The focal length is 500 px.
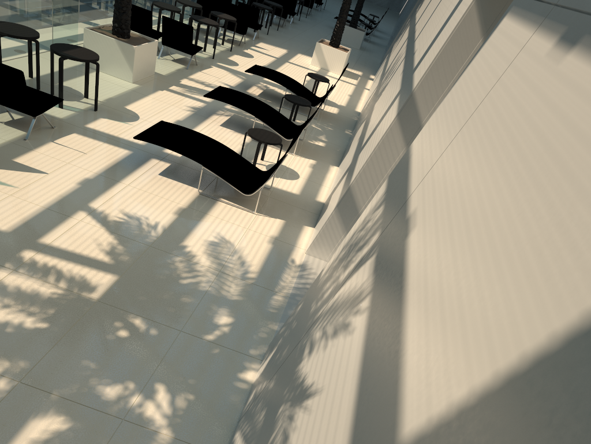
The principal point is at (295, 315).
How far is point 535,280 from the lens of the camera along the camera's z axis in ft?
3.73

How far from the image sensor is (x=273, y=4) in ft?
58.2

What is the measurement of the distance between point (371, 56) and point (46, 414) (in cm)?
2034

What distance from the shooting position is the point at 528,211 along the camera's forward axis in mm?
1344

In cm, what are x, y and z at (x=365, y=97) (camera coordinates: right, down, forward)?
(195, -609, 1409)

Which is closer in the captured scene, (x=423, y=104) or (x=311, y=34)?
(x=423, y=104)

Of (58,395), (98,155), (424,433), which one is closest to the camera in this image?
(424,433)

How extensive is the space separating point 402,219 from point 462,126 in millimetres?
529

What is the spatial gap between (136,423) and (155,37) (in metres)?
10.6

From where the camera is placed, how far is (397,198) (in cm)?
298

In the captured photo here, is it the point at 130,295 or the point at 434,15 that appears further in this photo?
the point at 434,15

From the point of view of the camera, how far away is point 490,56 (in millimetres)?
2746

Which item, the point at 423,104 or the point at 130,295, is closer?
the point at 130,295

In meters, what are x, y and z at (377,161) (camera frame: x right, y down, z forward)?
(0.91, -1.71, 5.60)

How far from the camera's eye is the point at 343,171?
25.0ft

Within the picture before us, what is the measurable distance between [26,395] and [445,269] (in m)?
3.26

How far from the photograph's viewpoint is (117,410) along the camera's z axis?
380 cm

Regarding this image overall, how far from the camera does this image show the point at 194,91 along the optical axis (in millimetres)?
10194

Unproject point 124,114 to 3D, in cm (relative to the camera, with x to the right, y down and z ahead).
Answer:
(-280, -329, 824)

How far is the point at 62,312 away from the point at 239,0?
1832 centimetres

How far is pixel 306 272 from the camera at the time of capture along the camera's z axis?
6.10 m

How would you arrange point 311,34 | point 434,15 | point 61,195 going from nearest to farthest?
point 61,195, point 434,15, point 311,34

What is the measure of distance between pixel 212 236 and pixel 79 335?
230 centimetres
